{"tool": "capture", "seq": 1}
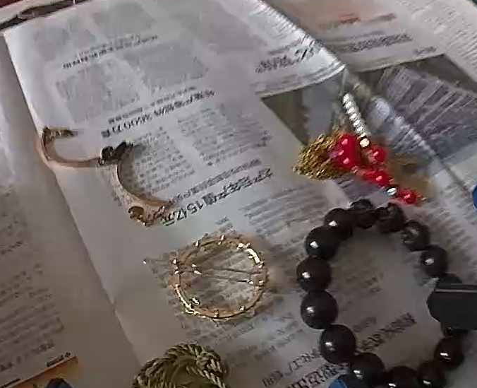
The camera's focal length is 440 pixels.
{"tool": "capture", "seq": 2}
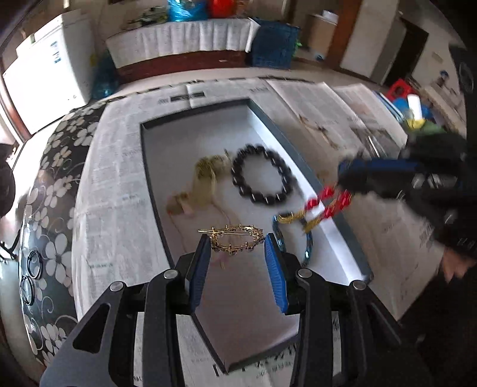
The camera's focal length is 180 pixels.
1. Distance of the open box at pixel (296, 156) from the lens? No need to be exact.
210 millimetres.
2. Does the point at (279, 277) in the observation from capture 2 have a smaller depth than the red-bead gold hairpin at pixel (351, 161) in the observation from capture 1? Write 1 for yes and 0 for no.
1
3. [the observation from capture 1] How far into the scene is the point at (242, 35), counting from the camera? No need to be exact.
300 millimetres.
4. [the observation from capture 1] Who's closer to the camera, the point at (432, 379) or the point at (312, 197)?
The point at (432, 379).
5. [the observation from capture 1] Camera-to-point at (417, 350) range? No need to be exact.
159 millimetres.
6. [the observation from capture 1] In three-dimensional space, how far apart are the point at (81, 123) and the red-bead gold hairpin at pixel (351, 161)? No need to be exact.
147 millimetres.
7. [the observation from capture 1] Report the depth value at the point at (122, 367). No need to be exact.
147 millimetres.
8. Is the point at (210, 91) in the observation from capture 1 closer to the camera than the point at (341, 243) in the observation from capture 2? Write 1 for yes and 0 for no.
0
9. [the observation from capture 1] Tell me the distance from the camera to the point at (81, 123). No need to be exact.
232 millimetres.
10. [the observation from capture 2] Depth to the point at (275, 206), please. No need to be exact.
209 millimetres.
